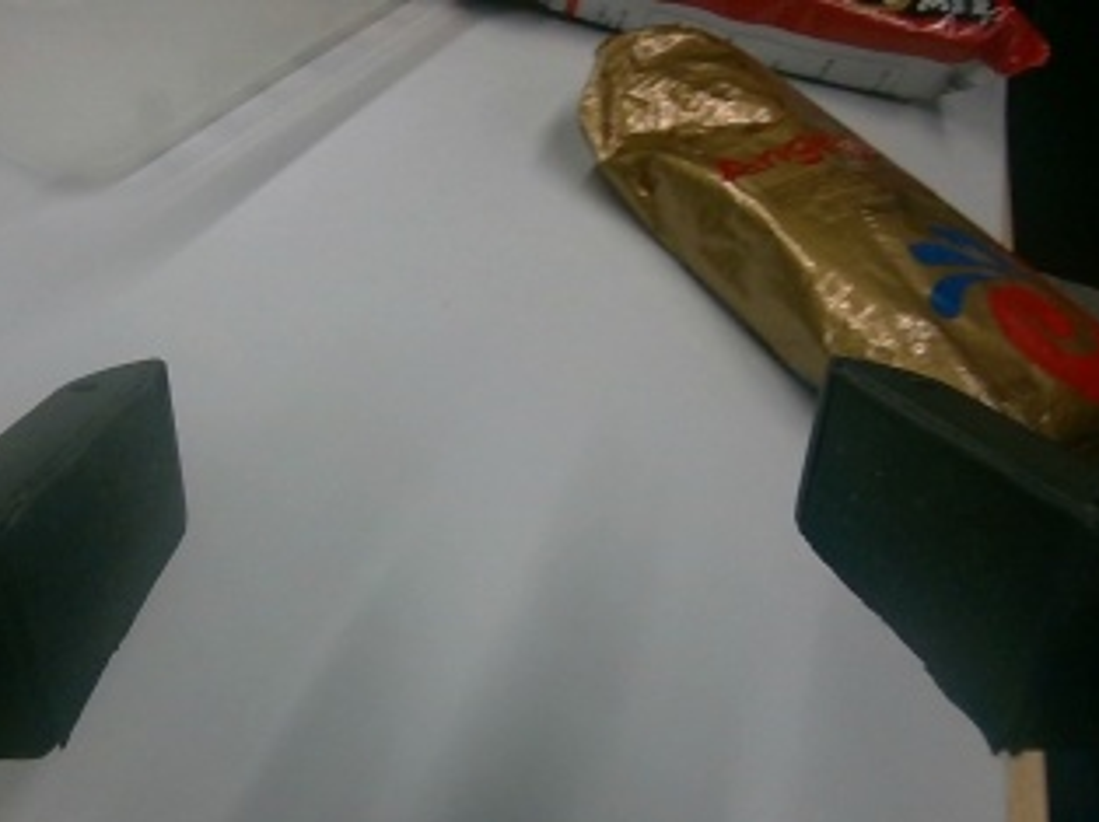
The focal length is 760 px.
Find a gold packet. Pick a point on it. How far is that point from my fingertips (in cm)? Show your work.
Where the fingertips would meet: at (474, 387), depth ~ 10.8 cm
Gold packet: at (855, 225), depth ~ 19.4 cm
Forward = object depth - fingertip depth = 19.4 - 10.8 = 8.6 cm
Right of the fingertips ~ 10.2 cm
Down from the fingertips ~ -4.5 cm
Distance = sqrt(forward**2 + right**2 + down**2) = sqrt(8.6**2 + 10.2**2 + (-4.5)**2) = 14.1 cm
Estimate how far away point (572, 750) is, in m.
0.13
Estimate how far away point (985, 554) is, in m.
0.07
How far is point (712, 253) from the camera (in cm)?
20.9
